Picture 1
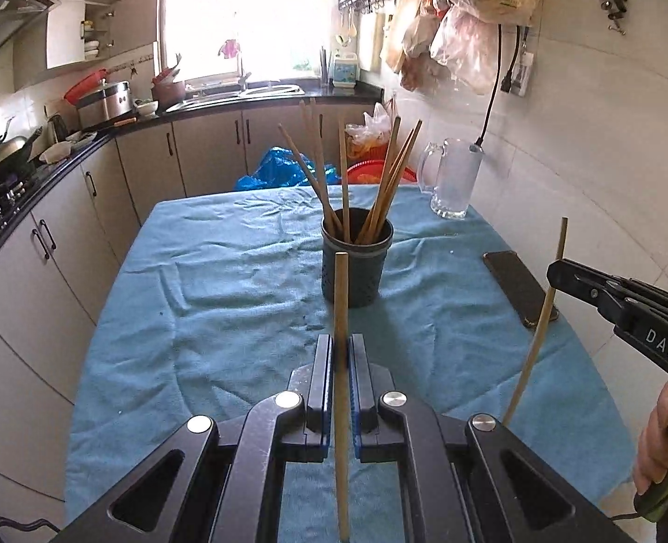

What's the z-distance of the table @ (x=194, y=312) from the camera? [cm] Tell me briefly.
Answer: Depth: 33.9 cm.
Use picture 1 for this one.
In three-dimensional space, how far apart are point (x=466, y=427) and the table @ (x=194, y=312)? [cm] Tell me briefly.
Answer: About 35.2 cm, straight-line.
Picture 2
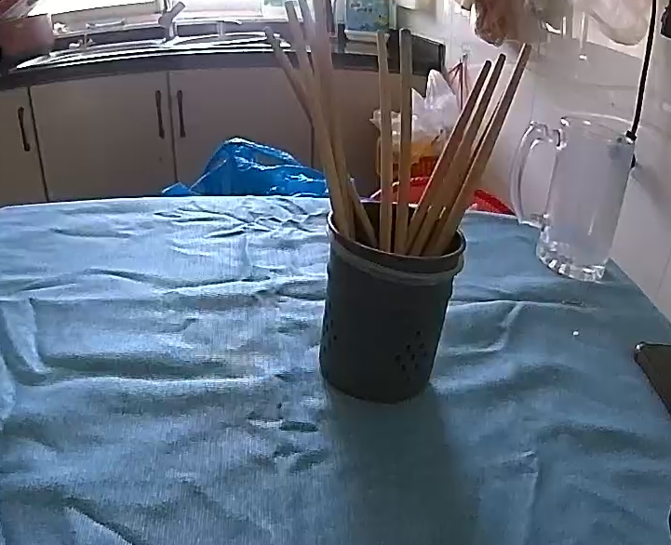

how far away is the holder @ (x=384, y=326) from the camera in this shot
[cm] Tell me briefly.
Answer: 32.6 cm from the camera.
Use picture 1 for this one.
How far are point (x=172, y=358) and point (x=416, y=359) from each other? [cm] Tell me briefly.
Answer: Just about 28.4 cm.
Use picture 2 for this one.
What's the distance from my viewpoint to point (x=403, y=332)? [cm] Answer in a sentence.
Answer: It's 32.8 cm away.
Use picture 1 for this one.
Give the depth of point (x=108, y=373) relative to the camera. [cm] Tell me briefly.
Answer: Maybe 25.2 cm.
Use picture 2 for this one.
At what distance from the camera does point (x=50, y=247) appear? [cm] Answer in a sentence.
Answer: It's 49.8 cm away.
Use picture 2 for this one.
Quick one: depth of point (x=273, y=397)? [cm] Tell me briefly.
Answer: Around 34.0 cm.
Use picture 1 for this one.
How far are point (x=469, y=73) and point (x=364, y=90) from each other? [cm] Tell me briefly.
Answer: approx 106.9 cm
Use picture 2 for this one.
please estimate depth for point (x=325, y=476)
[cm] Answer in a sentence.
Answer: Its depth is about 29.1 cm.
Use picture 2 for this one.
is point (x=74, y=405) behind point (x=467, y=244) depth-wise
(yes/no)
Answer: No.
